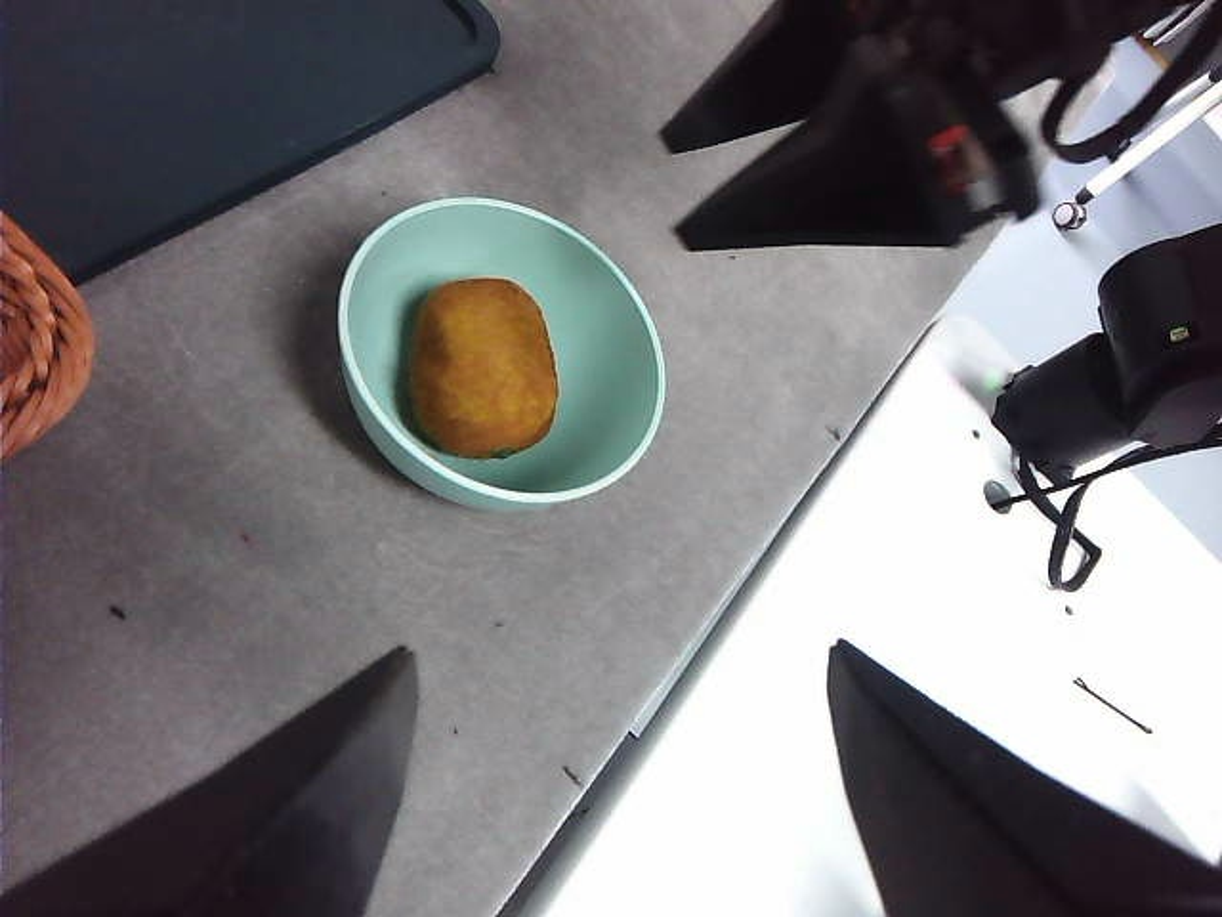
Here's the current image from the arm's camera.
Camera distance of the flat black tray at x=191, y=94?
Roughly 34.4 cm
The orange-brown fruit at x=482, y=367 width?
Roughly 5.4 cm
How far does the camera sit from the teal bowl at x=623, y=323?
Roughly 34.7 cm
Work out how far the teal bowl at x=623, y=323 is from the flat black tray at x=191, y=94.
Roughly 19.2 cm
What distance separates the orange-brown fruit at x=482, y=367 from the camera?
Roughly 30.9 cm
